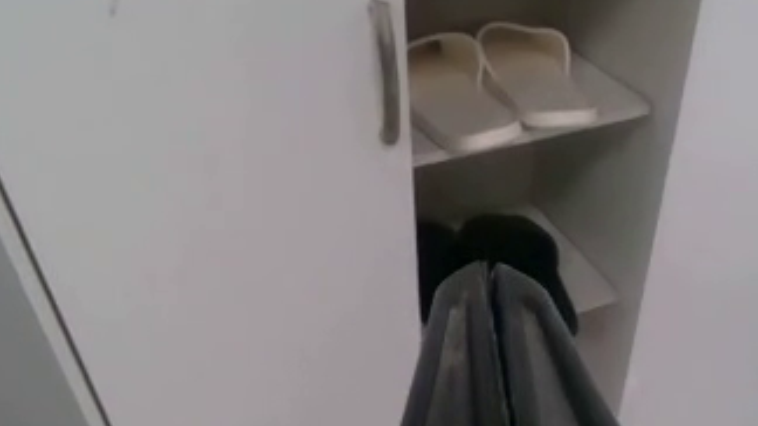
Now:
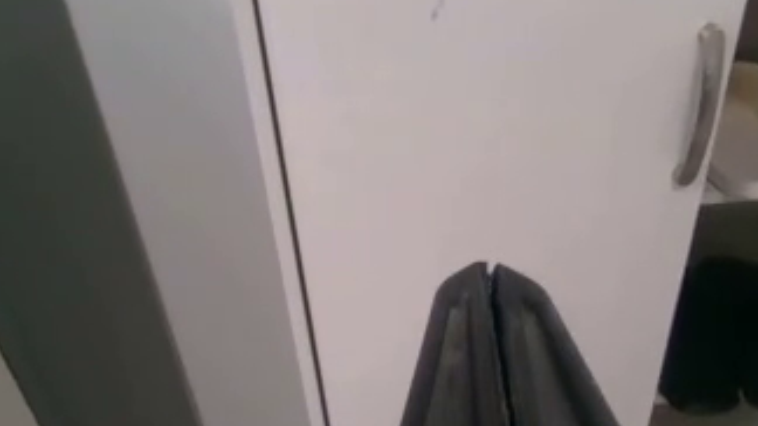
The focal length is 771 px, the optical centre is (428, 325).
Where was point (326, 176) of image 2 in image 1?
[42, 180]
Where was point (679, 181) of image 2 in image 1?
[385, 141]
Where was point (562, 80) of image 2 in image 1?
[251, 61]
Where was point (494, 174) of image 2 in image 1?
[210, 156]
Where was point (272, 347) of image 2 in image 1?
[67, 376]
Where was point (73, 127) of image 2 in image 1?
out of view
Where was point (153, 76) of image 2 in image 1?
out of view
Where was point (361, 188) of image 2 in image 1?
[81, 187]
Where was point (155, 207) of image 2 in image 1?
out of view
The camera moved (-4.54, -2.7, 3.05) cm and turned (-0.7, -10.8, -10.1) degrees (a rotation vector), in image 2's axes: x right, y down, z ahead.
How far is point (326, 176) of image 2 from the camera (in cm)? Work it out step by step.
Same point in image 1: (42, 180)
Lens distortion: small
Without the rotation = (42, 180) rotated by (0.7, 10.8, 10.1) degrees = (238, 131)
Disparity in x = 238 − 326 = -88 px
Pixels from centre = 238 − 428 = -190 px
Depth = (focal length × move right − pixels from centre × move ahead) ÷ disparity = (771 × (-4.54) − (-190) × 3.05) ÷ (-88) = (-3500.34 − (-579.5)) ÷ (-88) = -2920.84 ÷ (-88) = 33.2 cm
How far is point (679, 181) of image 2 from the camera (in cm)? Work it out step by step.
Same point in image 1: (385, 141)
Lens distortion: small
Without the rotation = (385, 141) rotated by (0.7, 10.8, 10.1) degrees = (565, 137)
Disparity in x = 565 − 679 = -114 px
Pixels from centre = 565 − 428 = 137 px
Depth = (focal length × move right − pixels from centre × move ahead) ÷ disparity = (771 × (-4.54) − 137 × 3.05) ÷ (-114) = (-3500.34 − 417.85) ÷ (-114) = -3918.19 ÷ (-114) = 34.4 cm
